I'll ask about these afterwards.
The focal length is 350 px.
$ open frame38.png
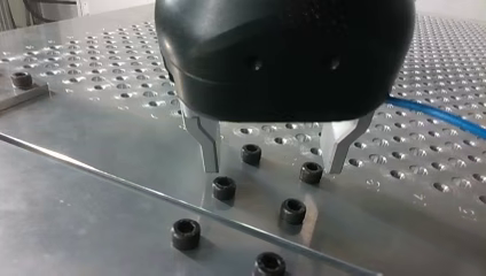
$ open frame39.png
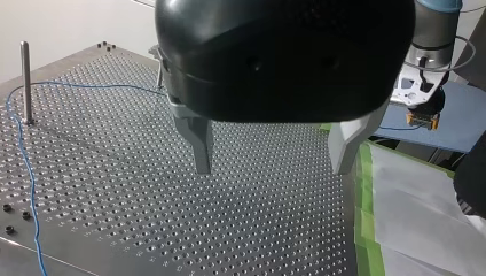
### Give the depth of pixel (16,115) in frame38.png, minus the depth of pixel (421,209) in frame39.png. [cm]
-64.6 centimetres

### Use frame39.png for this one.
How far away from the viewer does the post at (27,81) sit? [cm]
approx. 61.6 centimetres

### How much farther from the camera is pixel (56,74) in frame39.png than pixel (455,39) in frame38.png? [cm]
36.1 centimetres

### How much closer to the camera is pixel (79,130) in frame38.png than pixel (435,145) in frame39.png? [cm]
83.6 centimetres

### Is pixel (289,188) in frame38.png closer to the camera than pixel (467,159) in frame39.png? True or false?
true

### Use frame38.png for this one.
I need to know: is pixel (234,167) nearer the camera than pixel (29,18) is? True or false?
true

